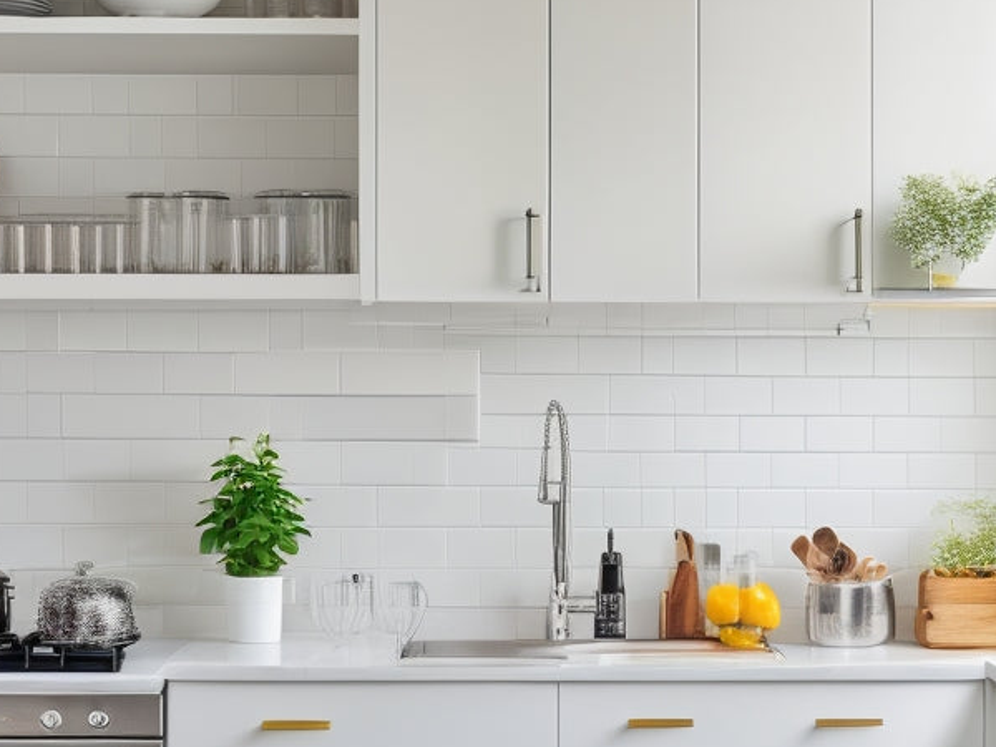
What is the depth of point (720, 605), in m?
3.215
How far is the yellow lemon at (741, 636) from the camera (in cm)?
321.7
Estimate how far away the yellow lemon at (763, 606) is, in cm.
321.7
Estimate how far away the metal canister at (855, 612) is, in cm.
319.7
